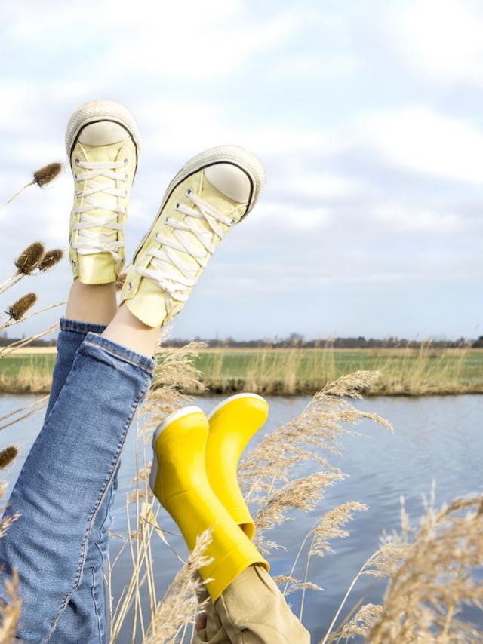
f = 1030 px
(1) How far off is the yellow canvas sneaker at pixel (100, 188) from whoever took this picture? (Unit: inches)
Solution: ~53.6 inches
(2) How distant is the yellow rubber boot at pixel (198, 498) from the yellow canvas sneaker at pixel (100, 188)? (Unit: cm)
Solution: ~43.0 centimeters
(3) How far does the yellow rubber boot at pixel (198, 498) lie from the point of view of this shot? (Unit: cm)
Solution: ~124.7 centimeters
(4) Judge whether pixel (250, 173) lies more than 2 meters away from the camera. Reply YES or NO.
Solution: NO
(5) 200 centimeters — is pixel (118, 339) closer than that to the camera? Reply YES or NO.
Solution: YES
